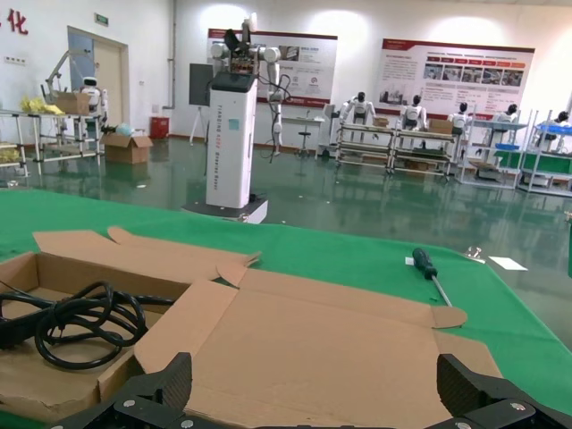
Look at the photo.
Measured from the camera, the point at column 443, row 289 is 23.4 in away.
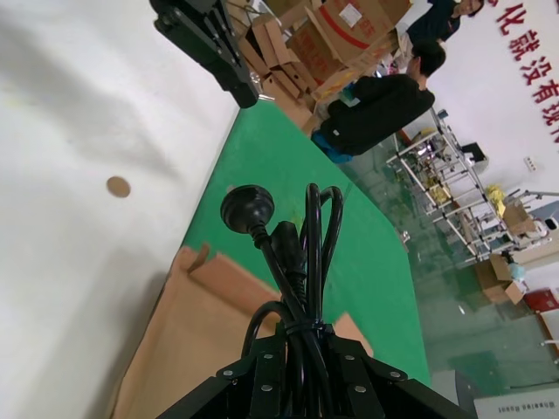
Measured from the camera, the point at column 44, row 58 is 14.8 in away.
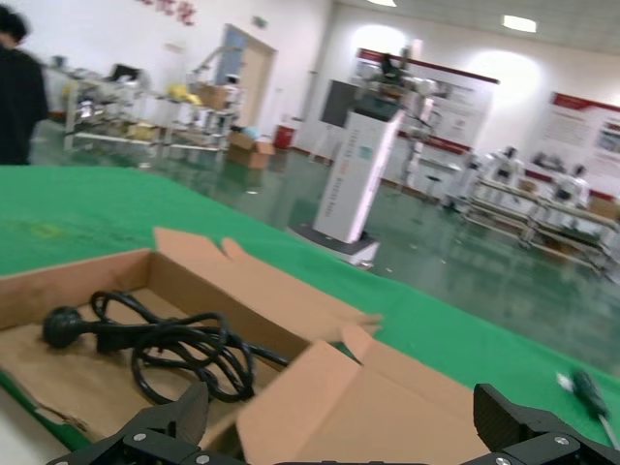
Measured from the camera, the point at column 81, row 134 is 155.0 in away.
